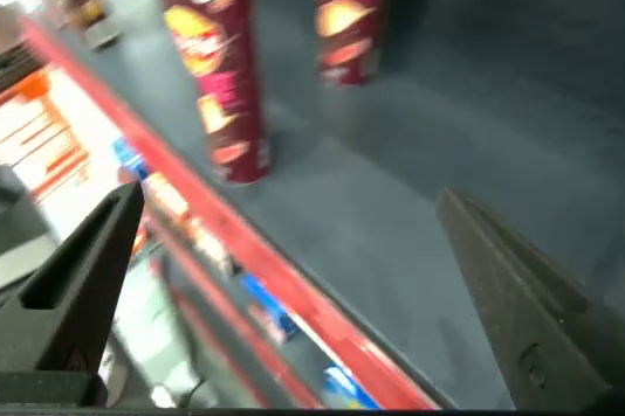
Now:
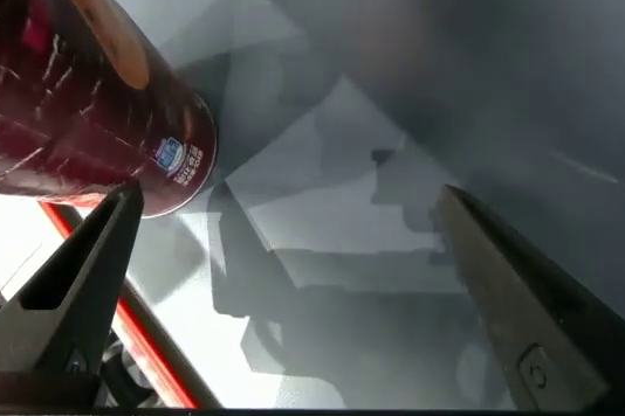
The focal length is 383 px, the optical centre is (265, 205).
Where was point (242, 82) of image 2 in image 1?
[278, 119]
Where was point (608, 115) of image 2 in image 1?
[431, 122]
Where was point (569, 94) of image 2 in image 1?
[415, 116]
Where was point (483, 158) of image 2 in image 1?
[383, 138]
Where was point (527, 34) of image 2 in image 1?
[395, 98]
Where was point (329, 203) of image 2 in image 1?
[319, 158]
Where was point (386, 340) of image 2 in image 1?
[349, 204]
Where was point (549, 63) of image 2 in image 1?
[405, 107]
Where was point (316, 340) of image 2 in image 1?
[317, 207]
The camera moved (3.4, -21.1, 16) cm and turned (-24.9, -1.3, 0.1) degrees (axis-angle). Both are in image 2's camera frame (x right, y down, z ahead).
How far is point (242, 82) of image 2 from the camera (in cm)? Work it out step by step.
Match in image 1: (278, 119)
Lens distortion: small
Corrected for the turn = (278, 119) rotated by (24.9, 1.3, -0.1) degrees = (291, -90)
Shift in y = -90 − 82 = -172 px
Pixels from centre = -90 − 205 = -295 px
Depth = (focal length × move down − pixels from centre × move ahead) / shift = (383 × (-21.1) − (-295) × 16) / (-172) = (-8081.3 − (-4720)) / (-172) = -3361.3 / (-172) = 19.5 cm
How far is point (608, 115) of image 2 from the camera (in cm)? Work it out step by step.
Match in image 1: (431, 122)
Lens distortion: small
Corrected for the turn = (431, 122) rotated by (24.9, 1.3, -0.1) degrees = (481, -88)
Shift in y = -88 − 115 = -203 px
Pixels from centre = -88 − 205 = -293 px
Depth = (focal length × move down − pixels from centre × move ahead) / shift = (383 × (-21.1) − (-293) × 16) / (-203) = (-8081.3 − (-4688)) / (-203) = -3393.3 / (-203) = 16.7 cm
